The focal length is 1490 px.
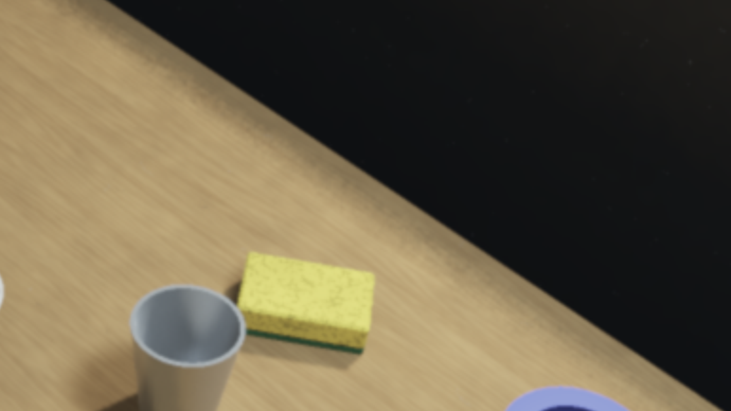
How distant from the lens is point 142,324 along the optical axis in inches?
38.04

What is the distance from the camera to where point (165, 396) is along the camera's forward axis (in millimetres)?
948

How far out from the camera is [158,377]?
0.936 meters

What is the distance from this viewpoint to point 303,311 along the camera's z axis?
3.457 ft

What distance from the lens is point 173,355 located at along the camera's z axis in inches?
39.47

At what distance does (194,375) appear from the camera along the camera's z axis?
92.9 cm

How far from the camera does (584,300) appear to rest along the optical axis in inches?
55.48

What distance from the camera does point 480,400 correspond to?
1.054 m

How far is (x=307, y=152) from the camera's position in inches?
48.81
